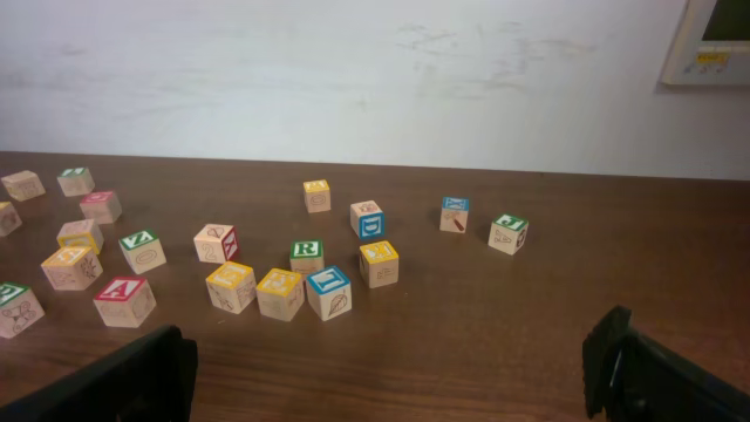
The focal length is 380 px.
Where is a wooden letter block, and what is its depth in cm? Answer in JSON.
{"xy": [279, 286], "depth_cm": 32.9}
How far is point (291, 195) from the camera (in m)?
0.550
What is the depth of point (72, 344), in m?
0.311
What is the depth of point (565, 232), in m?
0.466
